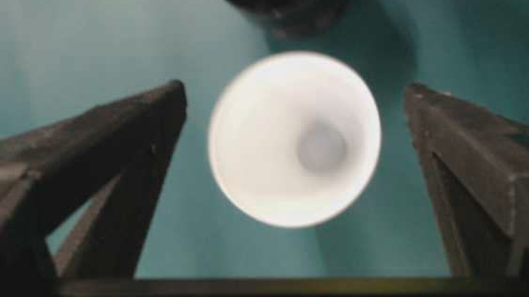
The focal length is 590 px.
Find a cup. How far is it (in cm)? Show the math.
Location: (295, 123)
Endpoints: (209, 139), (380, 139)
Size in the image = 380 - 209 = 171 px
Physical size: about 9.1 cm
Distance from the camera = focal length * physical size / size in the image = 590 * 9.1 / 171 = 31.4 cm
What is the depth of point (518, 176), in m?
0.069
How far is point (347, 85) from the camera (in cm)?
32.3
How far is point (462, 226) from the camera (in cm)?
9.9
